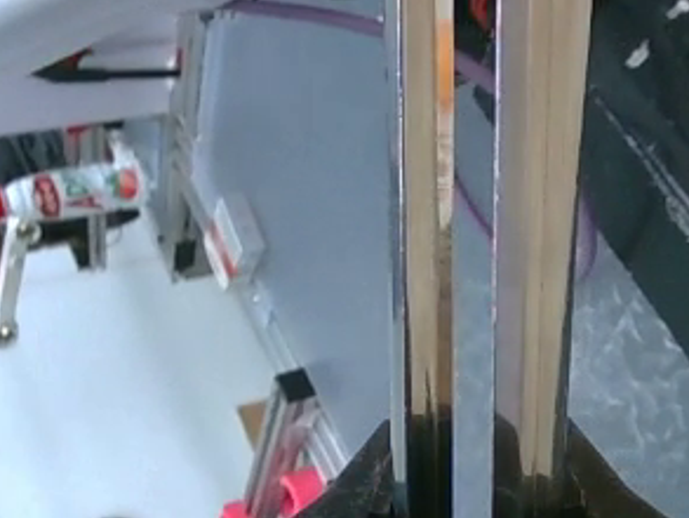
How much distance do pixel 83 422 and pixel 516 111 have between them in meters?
2.836

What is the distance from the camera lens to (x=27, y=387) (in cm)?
281.0

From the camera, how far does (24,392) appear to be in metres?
2.800

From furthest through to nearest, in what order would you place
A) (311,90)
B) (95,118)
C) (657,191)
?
(95,118), (311,90), (657,191)

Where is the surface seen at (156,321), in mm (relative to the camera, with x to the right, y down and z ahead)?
(-577, 199, 2988)

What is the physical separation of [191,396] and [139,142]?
1.657m

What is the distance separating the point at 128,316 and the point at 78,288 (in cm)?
17.3

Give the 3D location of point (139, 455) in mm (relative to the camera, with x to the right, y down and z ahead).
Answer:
(-585, 571, 2747)

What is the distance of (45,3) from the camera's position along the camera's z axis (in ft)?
1.326

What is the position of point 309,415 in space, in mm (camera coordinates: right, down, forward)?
(-30, 140, 831)

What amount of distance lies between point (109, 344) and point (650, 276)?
2.671m

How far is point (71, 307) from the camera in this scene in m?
2.964

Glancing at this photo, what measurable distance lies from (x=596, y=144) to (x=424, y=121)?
327 millimetres

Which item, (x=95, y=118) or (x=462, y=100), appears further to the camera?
(x=95, y=118)

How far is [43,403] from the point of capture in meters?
2.790

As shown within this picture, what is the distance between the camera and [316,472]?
86.0 cm

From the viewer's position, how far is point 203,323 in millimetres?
3013

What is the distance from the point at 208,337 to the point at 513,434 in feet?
9.635

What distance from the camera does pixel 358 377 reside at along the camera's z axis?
0.718 m

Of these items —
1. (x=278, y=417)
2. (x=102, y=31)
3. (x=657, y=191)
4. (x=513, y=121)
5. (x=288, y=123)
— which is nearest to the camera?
(x=513, y=121)

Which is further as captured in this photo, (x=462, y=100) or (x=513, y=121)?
(x=462, y=100)

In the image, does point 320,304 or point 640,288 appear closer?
point 640,288

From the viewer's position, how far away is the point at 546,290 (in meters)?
0.092
